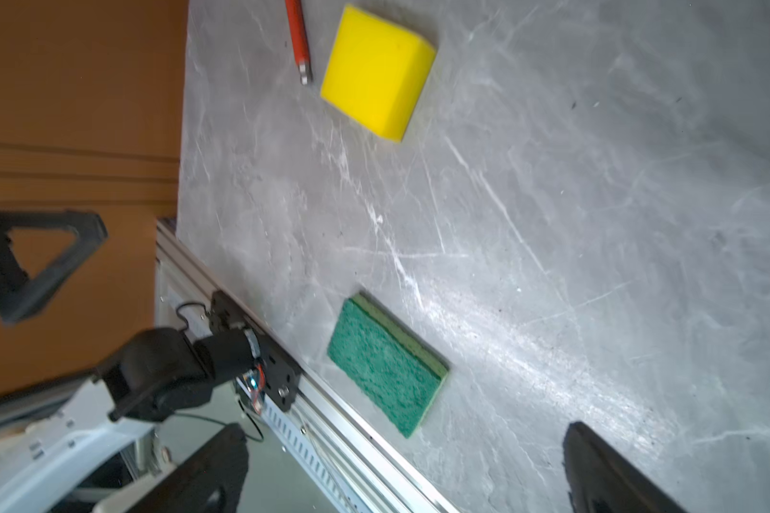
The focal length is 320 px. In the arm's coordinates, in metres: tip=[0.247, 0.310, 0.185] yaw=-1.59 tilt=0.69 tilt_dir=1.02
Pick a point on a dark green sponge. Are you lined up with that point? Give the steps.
Dark green sponge: pixel (397, 371)
Spot straight below the gripper: (536, 301)
Gap right in the image ~ -0.111 m
Gap up in the image ~ -0.073 m
Image right, in the arm's axes = (cos(yaw), sin(yaw)) = (cos(-1.59), sin(-1.59)) = (-0.019, -1.000)
Image up, in the arm's axes = (-sin(yaw), cos(yaw)) = (1.000, -0.019)
Move = gap right * image right + gap up * image up = -0.111 * (-0.019, -1.000) + (-0.073) * (1.000, -0.019) = (-0.071, 0.112) m
Goal = tip + move = (0.247, 0.310) + (-0.071, 0.112) = (0.176, 0.422) m
Length of the move = sqrt((-0.071)**2 + 0.112**2) = 0.133 m
Lined up (within 0.02 m)? 0.133 >= 0.02, so no
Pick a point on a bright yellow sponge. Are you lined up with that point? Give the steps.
Bright yellow sponge: pixel (381, 61)
Spot straight below the gripper: (536, 301)
Gap right in the image ~ -0.116 m
Gap up in the image ~ 0.168 m
Image right, in the arm's axes = (cos(yaw), sin(yaw)) = (cos(-1.59), sin(-1.59)) = (-0.019, -1.000)
Image up, in the arm's axes = (-sin(yaw), cos(yaw)) = (1.000, -0.019)
Move = gap right * image right + gap up * image up = -0.116 * (-0.019, -1.000) + 0.168 * (1.000, -0.019) = (0.170, 0.113) m
Goal = tip + move = (0.247, 0.310) + (0.170, 0.113) = (0.417, 0.423) m
Length of the move = sqrt(0.170**2 + 0.113**2) = 0.204 m
Lined up (within 0.02 m)? 0.204 >= 0.02, so no
